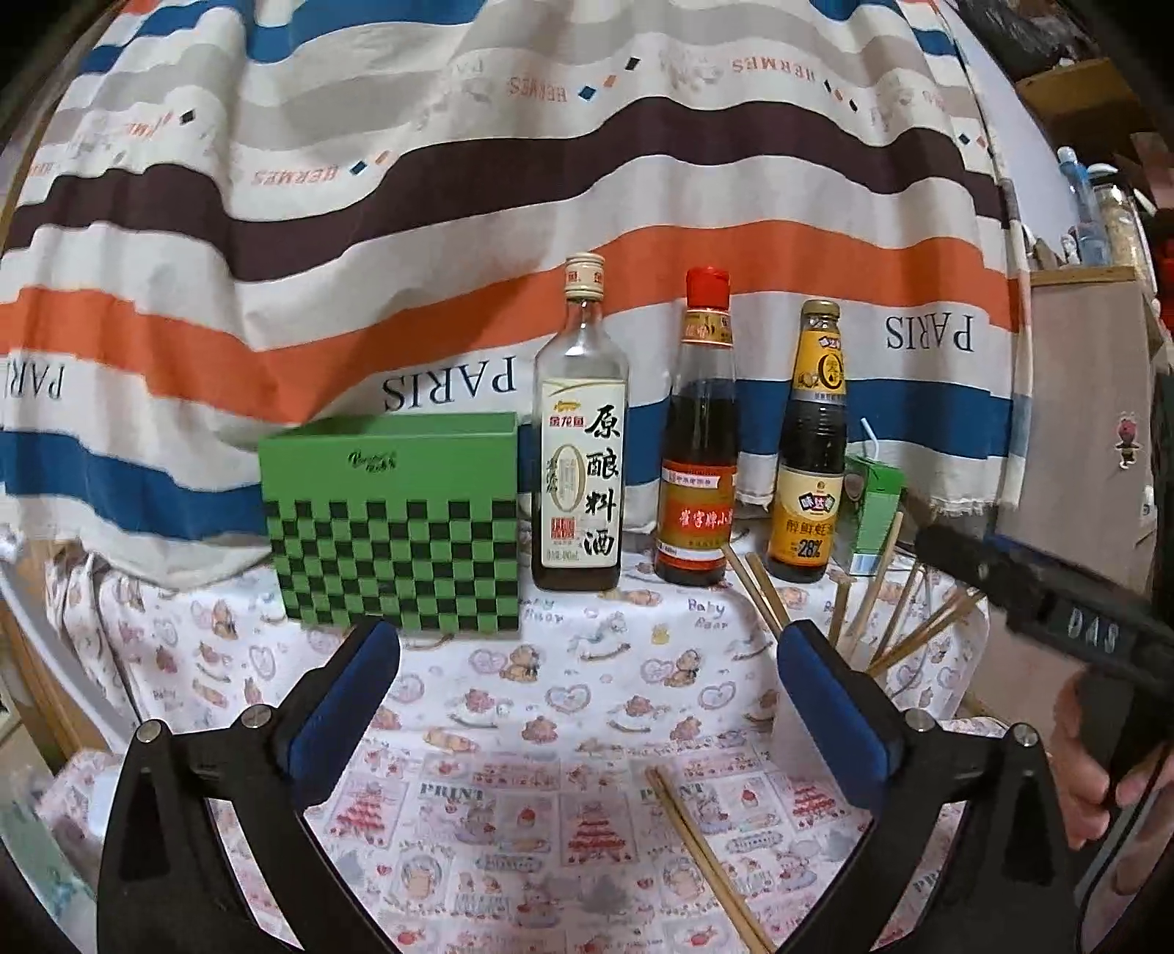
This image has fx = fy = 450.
> need width of the red-capped bottle @ column 698, row 455
A rough figure will do.
6 centimetres
> Can you tell me whether the green checkered board or the red-capped bottle @ column 698, row 455 is closer to the camera?
the green checkered board
